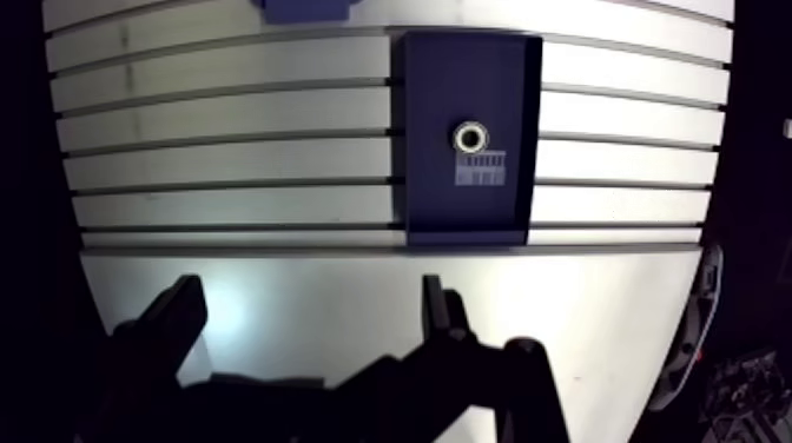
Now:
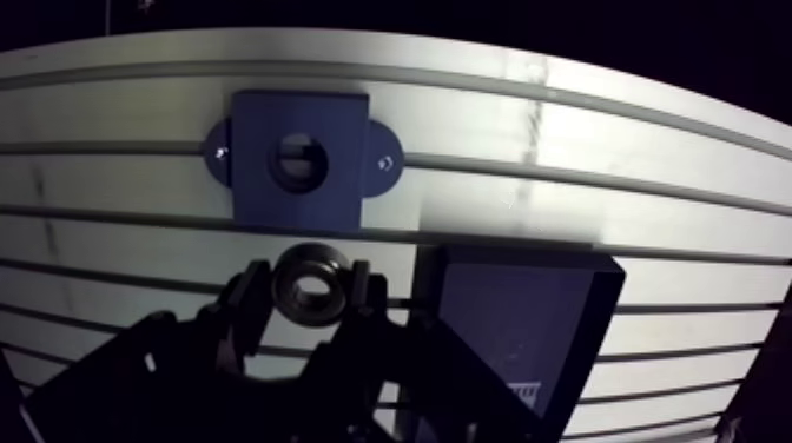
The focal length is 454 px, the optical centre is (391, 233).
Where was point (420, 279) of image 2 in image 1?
[395, 63]
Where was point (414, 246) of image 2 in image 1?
[388, 38]
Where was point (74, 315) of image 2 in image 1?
[141, 138]
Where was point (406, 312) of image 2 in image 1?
[388, 88]
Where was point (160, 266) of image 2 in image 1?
[213, 77]
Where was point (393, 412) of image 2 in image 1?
[389, 189]
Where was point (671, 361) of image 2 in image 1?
[625, 146]
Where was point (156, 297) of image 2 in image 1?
[207, 103]
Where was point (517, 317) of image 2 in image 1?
[471, 86]
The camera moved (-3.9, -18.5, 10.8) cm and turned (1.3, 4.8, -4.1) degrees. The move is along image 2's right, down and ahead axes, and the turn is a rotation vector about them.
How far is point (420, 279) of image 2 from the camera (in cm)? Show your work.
Same point in image 1: (395, 63)
Lens distortion: too large to triangulate
Estimated depth ≈ 30.0 cm
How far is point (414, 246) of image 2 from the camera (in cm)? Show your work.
Same point in image 1: (388, 38)
Lens distortion: too large to triangulate
Estimated depth ≈ 29.0 cm
